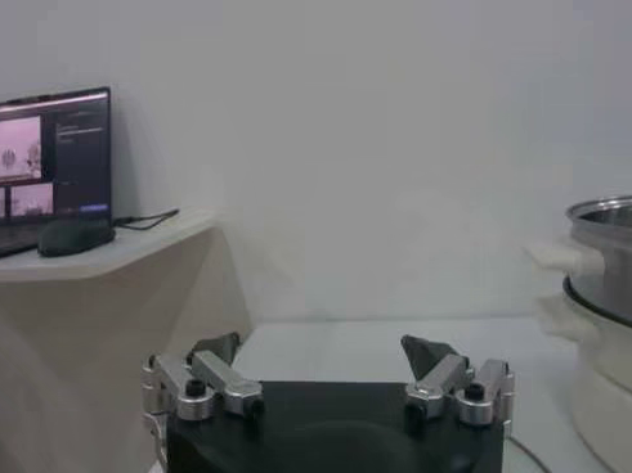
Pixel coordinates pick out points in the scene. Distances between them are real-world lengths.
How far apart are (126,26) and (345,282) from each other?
62.5 centimetres

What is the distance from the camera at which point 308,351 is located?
67.0 cm

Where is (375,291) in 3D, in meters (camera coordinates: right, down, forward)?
(0.105, 0.098, 0.762)

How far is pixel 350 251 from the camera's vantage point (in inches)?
29.91

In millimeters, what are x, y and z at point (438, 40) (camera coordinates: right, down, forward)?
(196, -315, 682)

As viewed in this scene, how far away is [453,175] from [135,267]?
632mm

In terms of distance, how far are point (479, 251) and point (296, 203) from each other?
0.33 meters

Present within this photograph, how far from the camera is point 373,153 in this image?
728 millimetres

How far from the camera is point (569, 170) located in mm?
676

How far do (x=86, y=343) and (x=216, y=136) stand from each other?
0.54m

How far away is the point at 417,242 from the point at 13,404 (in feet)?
3.25

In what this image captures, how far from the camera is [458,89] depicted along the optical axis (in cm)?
68.8

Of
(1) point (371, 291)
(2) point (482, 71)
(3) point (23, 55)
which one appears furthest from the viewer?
(3) point (23, 55)

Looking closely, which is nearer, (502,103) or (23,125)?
(502,103)

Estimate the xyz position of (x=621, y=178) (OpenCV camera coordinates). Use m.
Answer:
(0.475, -0.091, 0.664)

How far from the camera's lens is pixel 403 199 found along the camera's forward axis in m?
0.73

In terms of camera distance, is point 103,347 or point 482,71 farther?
point 103,347

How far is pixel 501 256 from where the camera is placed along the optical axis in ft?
2.34

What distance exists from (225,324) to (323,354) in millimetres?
258

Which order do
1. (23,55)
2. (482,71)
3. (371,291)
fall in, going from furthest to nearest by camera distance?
(23,55) > (371,291) > (482,71)

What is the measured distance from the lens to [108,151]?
0.77 meters

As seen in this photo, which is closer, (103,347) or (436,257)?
(436,257)

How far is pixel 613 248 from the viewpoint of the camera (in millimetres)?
331
